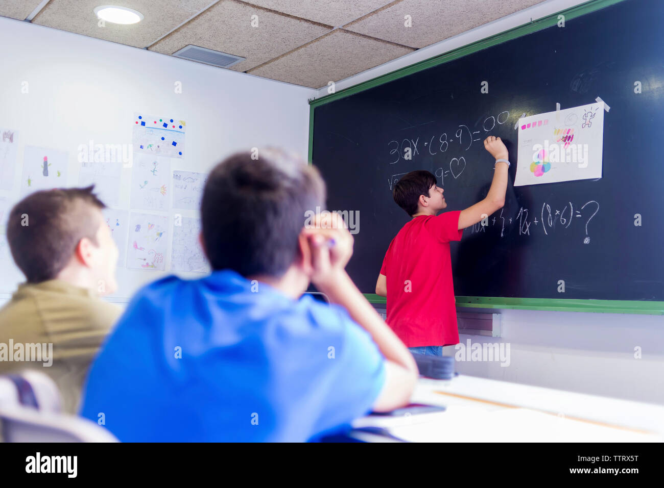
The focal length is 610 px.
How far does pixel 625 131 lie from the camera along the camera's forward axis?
8.43 ft

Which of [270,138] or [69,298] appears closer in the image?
[69,298]

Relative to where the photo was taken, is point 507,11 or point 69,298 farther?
point 507,11

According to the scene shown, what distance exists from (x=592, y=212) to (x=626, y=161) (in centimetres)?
26

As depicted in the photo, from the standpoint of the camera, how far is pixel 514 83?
121 inches

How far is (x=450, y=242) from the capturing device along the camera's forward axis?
3297 millimetres

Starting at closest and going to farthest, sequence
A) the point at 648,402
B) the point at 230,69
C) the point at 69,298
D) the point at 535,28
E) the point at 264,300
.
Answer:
1. the point at 264,300
2. the point at 69,298
3. the point at 648,402
4. the point at 535,28
5. the point at 230,69

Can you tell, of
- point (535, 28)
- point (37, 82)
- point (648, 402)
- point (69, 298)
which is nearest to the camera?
point (69, 298)

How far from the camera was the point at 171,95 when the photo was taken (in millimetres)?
4023

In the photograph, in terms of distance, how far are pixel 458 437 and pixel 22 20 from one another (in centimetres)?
359

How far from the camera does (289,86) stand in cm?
451

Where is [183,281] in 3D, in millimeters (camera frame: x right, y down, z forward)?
(-212, 54, 868)

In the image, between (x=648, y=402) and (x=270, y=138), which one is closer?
(x=648, y=402)

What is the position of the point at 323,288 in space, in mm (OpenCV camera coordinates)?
(-15, 77, 1046)

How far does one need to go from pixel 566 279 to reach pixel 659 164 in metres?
0.62

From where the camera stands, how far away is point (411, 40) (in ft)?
11.7

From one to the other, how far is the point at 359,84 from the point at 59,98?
189 cm

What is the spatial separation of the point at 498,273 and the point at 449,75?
120 centimetres

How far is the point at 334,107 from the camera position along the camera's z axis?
4.37 meters

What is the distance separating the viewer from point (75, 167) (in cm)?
365

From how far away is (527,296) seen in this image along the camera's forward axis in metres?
2.90

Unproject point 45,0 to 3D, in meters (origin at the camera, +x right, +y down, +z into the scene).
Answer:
(-1.52, -1.29, 3.22)

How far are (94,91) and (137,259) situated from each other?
1070mm
